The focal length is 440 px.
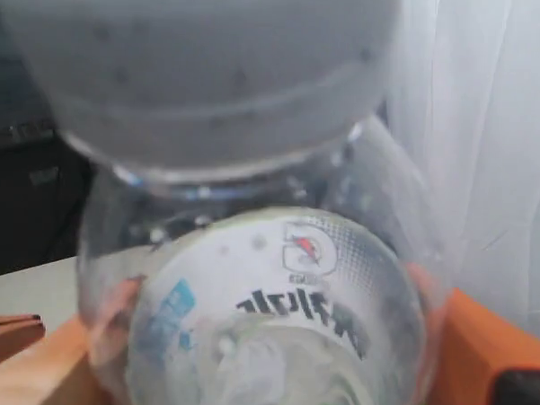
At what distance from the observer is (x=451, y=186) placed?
0.69 meters

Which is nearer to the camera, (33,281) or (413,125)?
(413,125)

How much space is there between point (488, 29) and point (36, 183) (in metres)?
2.52

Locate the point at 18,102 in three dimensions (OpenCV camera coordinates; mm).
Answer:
(-1326, -527, 2339)

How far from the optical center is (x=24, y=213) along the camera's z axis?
7.828ft

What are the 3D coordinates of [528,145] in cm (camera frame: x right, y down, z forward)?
(34.1, -7.5, 58.5)

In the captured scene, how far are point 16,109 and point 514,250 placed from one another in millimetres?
2468

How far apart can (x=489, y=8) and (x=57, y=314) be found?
0.73m

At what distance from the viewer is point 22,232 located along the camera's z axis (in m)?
2.33

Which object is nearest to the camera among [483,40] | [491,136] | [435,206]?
[483,40]

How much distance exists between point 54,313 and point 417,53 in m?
0.65

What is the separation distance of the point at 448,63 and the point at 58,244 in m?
2.33

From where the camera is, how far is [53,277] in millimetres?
760

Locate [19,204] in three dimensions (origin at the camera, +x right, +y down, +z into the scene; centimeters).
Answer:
(-133.8, 0.8, 239.3)

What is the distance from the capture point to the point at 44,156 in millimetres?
2584

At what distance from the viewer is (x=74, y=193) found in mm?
2500

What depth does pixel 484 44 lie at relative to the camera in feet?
1.83

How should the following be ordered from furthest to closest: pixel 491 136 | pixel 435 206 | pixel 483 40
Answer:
pixel 435 206
pixel 491 136
pixel 483 40

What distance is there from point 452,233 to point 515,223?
10.6cm

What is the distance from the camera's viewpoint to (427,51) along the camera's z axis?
0.58m

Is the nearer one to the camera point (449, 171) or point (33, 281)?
point (449, 171)

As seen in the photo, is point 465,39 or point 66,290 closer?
point 465,39

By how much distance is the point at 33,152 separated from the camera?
8.411 ft
